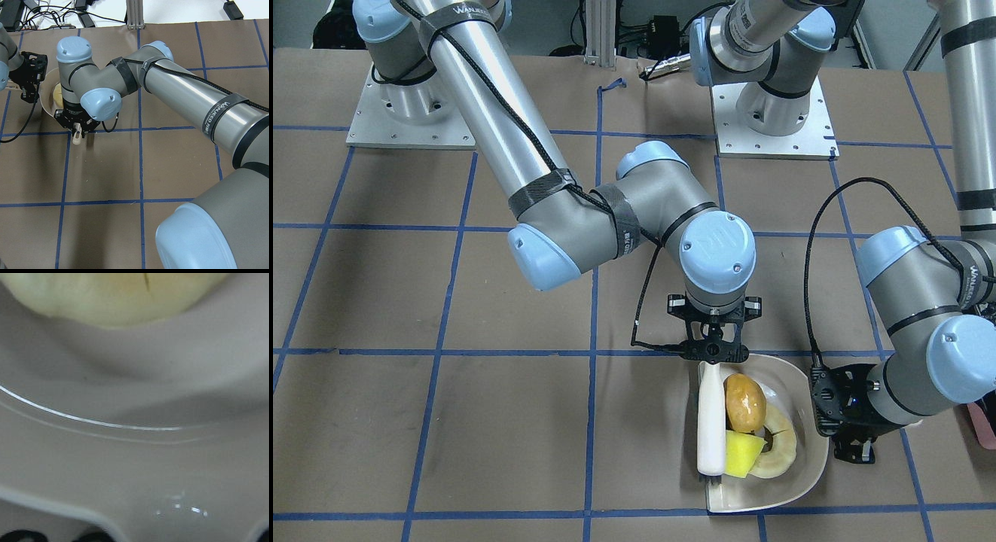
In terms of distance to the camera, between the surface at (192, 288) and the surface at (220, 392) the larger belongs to the surface at (220, 392).
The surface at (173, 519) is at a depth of 0.126 meters.
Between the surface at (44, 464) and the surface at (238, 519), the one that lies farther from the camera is the surface at (44, 464).
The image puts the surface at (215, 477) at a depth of 0.138 meters.
